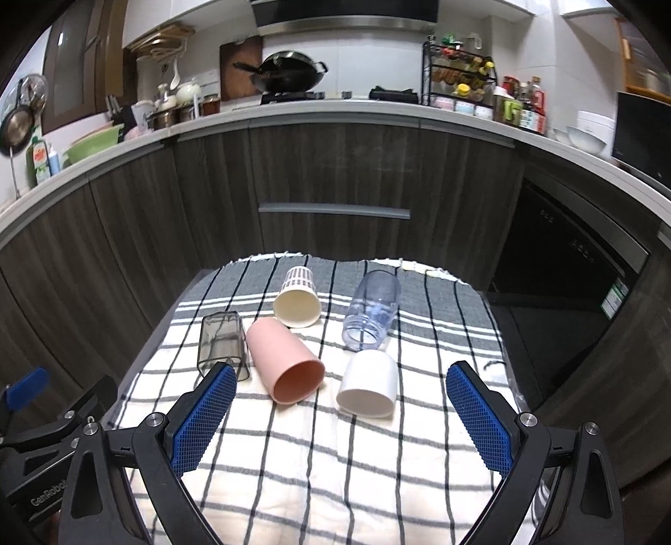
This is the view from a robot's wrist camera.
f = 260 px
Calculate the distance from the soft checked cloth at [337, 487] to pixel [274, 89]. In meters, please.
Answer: About 1.278 meters, straight-line.
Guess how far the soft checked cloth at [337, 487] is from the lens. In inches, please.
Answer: 8.2 inches from the camera.
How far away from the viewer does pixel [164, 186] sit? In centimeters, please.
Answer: About 88.5 centimeters from the camera.
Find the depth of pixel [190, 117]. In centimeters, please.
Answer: The camera is 113.5 centimeters from pixel [190, 117].
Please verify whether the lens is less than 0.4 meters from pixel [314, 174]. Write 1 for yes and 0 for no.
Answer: 0
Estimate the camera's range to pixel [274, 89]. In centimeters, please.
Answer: The camera is 92.1 centimeters from pixel [274, 89].
